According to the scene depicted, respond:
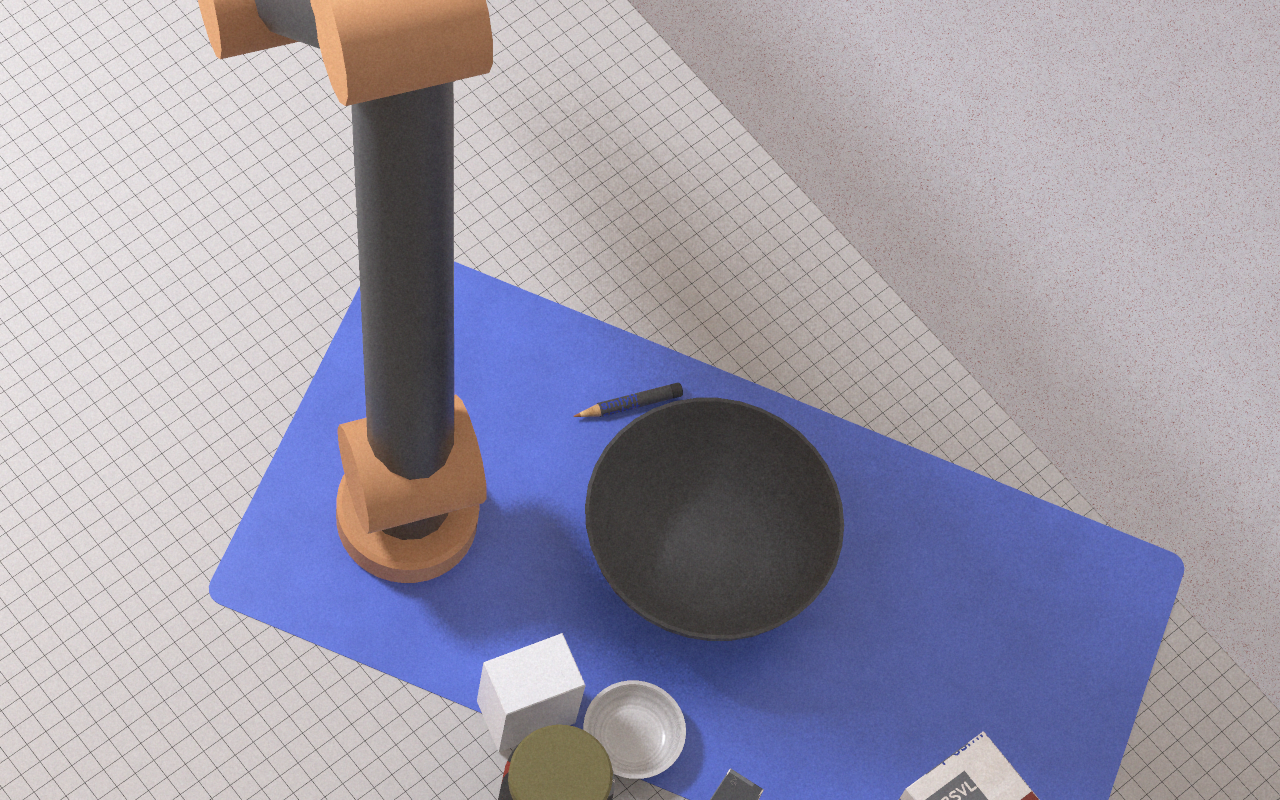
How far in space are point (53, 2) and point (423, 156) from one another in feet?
2.346

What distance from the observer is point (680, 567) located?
218.9cm

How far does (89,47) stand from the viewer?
2.334m

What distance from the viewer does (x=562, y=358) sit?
7.411 ft

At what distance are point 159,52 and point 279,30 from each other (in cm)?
59.9

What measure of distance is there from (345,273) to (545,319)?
0.164 metres

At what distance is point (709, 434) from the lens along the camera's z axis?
7.221 ft

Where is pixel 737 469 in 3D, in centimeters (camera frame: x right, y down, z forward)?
(7.6, 5.4, 221.3)

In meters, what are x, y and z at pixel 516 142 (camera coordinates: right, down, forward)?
(-0.102, -0.212, 2.339)

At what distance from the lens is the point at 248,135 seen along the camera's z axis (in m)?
2.315

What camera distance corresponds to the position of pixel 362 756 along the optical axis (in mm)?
2103

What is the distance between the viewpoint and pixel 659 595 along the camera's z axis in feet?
7.131

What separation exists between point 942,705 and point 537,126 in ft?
1.922

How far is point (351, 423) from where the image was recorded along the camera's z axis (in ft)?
6.807

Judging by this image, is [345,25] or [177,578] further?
[177,578]

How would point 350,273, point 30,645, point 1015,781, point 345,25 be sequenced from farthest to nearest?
point 350,273 → point 30,645 → point 1015,781 → point 345,25

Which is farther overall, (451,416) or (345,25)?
(451,416)
